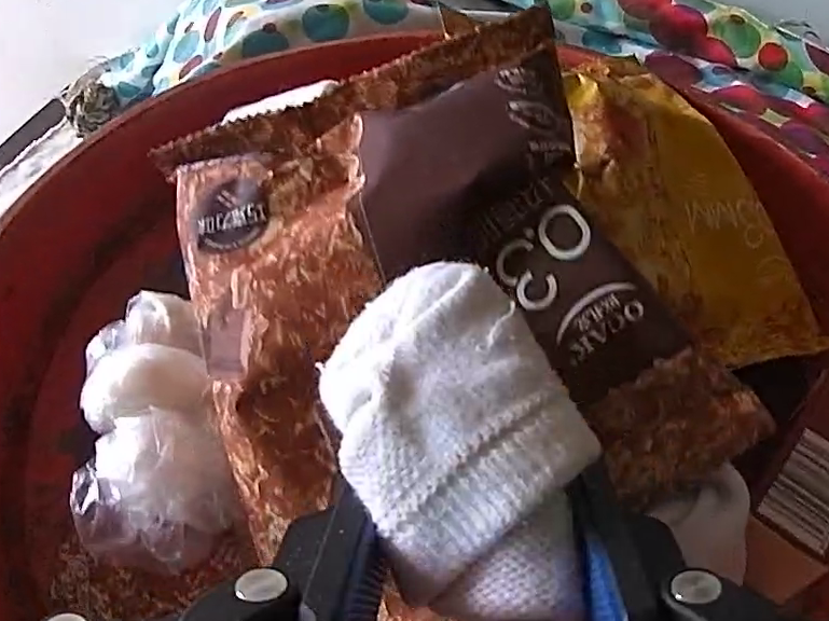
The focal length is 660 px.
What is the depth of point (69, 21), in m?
0.550
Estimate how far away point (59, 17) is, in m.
0.552
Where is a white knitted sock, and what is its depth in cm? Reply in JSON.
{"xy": [463, 436], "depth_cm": 9.3}
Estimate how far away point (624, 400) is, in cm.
12.9
